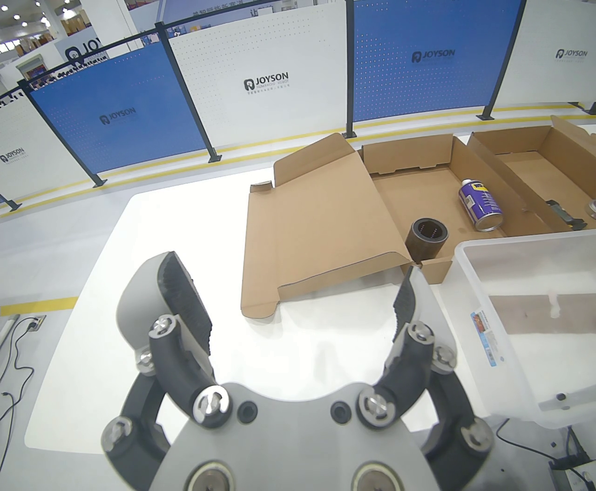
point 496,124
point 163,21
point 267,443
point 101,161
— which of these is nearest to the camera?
point 267,443

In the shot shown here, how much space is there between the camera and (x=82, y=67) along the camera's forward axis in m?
1.757

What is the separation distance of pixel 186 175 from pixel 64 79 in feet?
4.363

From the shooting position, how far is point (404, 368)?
0.072 metres

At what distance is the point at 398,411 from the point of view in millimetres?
60

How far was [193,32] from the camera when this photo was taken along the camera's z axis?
5.390ft

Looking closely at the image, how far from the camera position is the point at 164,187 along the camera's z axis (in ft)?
7.299

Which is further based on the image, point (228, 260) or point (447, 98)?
point (447, 98)

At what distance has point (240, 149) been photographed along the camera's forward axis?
7.903 ft

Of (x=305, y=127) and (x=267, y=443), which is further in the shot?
(x=305, y=127)

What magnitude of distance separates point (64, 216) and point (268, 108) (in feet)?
8.031

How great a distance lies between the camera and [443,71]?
74.53 inches

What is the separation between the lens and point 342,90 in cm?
201.6

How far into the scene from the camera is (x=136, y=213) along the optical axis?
1.917ft

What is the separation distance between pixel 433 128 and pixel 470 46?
2.288 ft

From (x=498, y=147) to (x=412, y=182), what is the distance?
9.40 inches

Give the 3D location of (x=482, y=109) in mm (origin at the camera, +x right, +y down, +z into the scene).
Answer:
(1997, -1521, 2172)

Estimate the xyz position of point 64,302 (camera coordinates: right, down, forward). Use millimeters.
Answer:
(-1595, 339, 1468)

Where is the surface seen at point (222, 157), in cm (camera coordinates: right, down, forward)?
(-74.8, -104.7, 238.2)

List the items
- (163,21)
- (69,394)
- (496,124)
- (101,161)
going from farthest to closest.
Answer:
1. (101,161)
2. (496,124)
3. (163,21)
4. (69,394)

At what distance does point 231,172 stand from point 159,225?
1.805 meters

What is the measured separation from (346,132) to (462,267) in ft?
7.801
